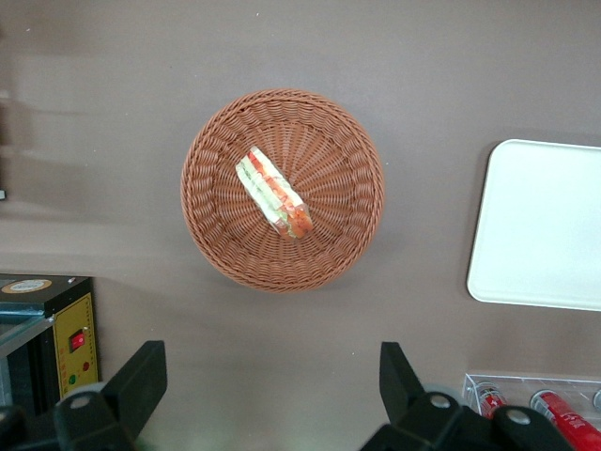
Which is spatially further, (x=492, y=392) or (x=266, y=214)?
(x=492, y=392)

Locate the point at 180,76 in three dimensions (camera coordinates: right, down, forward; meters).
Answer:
(-0.184, -0.232, 0.546)

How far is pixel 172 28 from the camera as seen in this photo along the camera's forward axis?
0.53 metres

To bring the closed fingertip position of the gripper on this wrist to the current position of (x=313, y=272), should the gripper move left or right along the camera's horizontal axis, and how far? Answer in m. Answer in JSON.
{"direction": "right", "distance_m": 0.028}

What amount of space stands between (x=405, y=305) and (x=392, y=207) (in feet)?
0.56

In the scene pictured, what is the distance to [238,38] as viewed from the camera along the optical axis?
1.762 feet

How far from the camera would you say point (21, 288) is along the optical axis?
1.753ft

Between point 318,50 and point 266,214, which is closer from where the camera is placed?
point 266,214

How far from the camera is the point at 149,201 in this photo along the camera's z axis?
1.908ft

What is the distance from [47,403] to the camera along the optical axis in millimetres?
505

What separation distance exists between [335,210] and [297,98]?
17.8 centimetres

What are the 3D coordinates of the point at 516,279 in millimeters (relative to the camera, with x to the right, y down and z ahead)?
(356, 82, 605)

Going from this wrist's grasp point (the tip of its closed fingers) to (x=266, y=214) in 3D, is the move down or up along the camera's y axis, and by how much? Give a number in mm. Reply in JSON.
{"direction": "up", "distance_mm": 72}

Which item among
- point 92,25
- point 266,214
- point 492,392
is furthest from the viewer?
point 492,392

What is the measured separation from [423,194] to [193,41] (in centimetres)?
42.2

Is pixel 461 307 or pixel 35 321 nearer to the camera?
pixel 35 321

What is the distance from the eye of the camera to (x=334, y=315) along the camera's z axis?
0.62 meters

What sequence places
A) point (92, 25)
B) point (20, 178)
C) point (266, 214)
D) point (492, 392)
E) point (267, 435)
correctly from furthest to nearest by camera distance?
point (267, 435), point (492, 392), point (20, 178), point (92, 25), point (266, 214)

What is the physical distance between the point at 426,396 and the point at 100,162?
60.4 centimetres

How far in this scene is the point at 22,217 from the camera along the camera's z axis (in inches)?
23.07

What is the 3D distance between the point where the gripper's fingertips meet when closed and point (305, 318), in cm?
46.7

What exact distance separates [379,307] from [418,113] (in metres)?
0.32

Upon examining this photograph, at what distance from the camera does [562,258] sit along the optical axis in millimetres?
599

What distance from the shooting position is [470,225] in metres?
0.59

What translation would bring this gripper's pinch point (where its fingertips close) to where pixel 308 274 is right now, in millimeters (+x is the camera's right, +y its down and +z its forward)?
(20, 16, 398)

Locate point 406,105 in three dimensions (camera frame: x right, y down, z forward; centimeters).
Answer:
(15.8, -19.1, 55.6)

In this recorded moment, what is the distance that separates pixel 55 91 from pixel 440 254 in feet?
2.15
